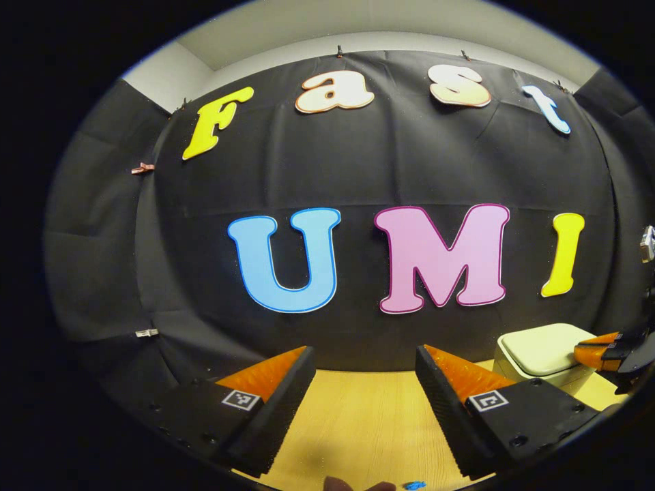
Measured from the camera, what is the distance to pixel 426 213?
45.3cm

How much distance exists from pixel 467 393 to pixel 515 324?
1.897ft

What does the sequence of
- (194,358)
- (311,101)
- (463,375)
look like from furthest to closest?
(194,358) > (311,101) > (463,375)

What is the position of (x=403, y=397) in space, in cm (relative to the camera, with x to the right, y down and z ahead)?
(20.1, 51.2, 47.0)

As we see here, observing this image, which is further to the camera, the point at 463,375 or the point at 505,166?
the point at 505,166

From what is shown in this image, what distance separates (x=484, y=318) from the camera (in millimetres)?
439

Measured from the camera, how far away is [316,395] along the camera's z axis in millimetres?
538

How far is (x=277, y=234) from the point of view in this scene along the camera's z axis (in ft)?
1.786

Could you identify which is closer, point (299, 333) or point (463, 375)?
point (463, 375)

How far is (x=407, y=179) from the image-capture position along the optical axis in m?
0.464

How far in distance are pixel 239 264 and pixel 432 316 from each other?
1.793 ft

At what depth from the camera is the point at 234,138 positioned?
58.1cm

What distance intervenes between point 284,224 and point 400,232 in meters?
0.280

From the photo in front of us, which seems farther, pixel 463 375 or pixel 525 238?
pixel 525 238

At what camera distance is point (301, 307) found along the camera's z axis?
0.550m

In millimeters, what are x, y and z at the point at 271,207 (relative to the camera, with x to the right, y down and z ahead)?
(-145, -109, 543)

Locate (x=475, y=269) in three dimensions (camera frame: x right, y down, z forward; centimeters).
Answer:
(35.5, 6.6, 43.7)

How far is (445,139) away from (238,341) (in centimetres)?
94.0

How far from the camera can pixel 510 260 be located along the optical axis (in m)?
0.399

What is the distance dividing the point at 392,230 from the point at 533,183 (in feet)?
1.415

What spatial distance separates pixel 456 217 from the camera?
1.444ft

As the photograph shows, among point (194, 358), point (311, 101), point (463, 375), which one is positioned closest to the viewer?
point (463, 375)

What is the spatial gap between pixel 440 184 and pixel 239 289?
61.8 centimetres
